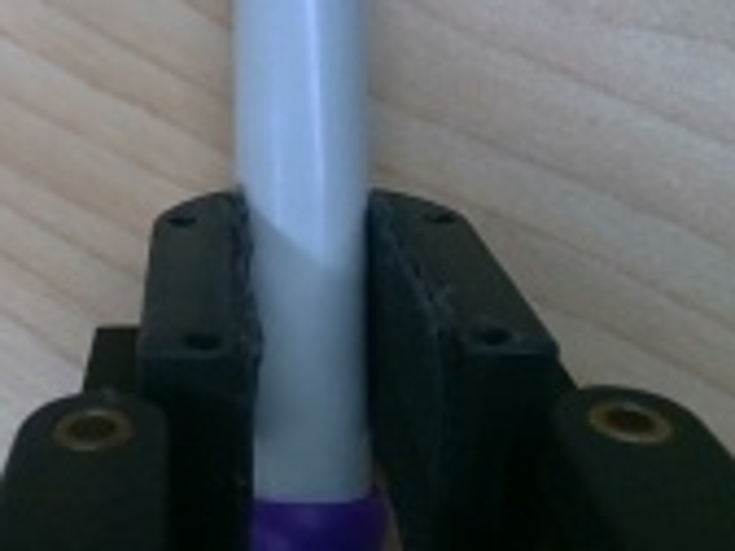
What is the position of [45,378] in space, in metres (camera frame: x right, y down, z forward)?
(-0.039, 0.012, 0.111)

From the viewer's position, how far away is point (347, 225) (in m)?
0.090

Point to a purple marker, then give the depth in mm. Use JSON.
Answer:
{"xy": [299, 89], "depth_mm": 89}

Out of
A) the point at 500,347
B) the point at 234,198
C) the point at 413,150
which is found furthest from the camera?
the point at 413,150

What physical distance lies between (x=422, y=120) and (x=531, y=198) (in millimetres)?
16

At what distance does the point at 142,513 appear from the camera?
0.200 ft

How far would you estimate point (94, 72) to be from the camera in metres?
0.112

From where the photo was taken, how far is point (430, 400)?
0.075 metres

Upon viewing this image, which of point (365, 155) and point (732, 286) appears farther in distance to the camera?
point (732, 286)

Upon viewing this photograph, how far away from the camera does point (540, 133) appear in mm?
116

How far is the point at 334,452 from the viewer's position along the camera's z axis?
89 millimetres

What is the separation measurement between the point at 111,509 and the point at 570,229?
0.234 ft

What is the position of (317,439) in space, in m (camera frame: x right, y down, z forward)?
(-0.005, 0.015, 0.089)

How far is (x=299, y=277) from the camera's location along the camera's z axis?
89 millimetres

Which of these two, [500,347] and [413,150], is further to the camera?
[413,150]

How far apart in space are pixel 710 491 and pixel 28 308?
77 mm

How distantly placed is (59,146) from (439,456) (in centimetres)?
6.4

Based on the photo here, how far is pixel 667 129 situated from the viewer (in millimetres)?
118
